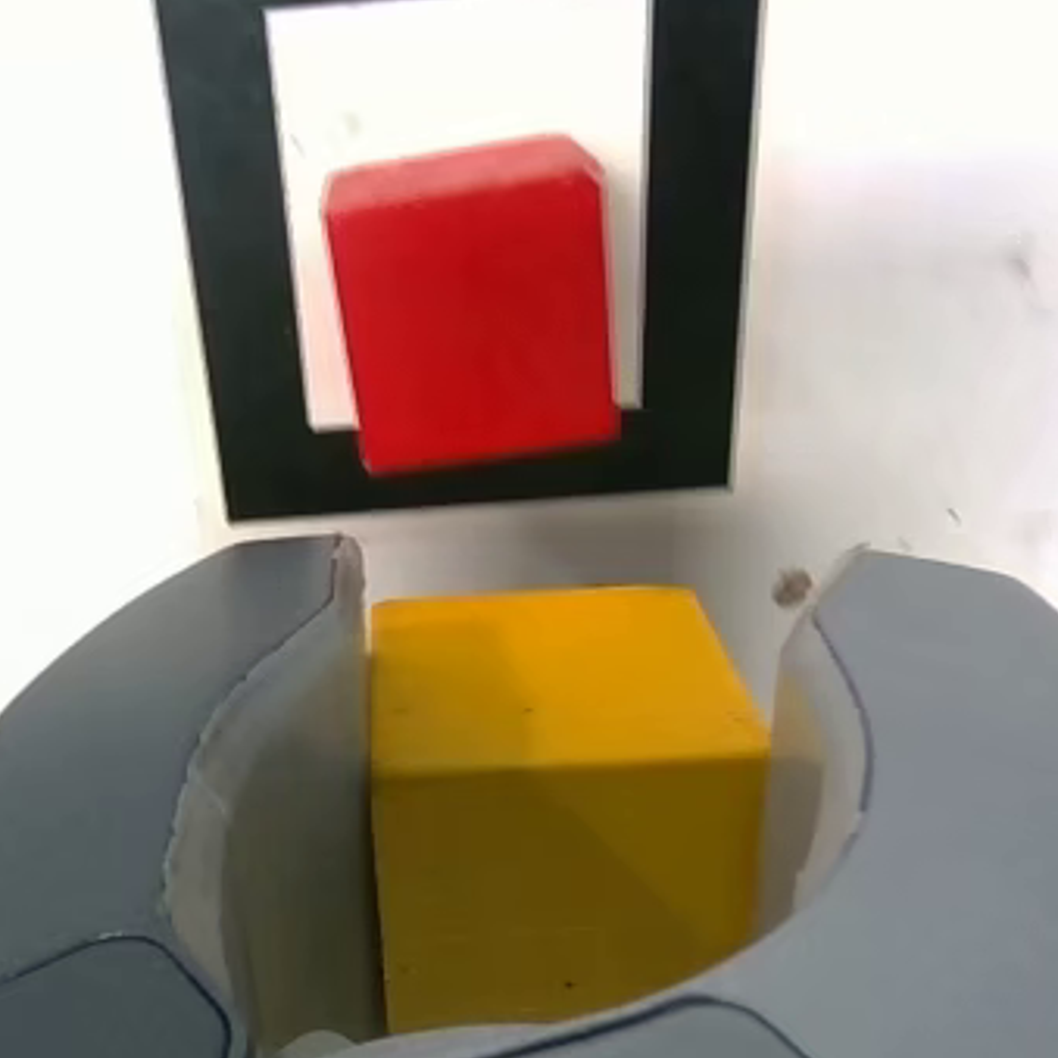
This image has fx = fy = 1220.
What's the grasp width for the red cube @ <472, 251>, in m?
Looks like 0.038m.
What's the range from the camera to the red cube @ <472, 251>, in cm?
Looks like 17.4cm.
